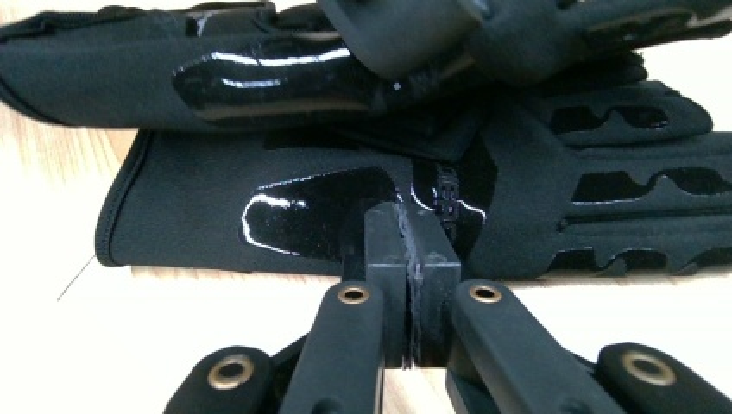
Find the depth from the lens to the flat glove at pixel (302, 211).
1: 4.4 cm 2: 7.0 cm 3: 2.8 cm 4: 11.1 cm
4

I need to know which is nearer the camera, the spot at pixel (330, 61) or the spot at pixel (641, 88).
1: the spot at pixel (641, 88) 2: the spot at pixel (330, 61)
2

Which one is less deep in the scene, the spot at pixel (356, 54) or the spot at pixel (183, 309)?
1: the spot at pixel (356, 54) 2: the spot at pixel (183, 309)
1

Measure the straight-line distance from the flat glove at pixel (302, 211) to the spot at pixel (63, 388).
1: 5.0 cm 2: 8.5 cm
2

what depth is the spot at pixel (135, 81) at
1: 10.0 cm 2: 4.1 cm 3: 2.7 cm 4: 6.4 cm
1

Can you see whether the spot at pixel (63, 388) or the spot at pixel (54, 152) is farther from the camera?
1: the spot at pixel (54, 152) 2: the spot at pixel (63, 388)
1

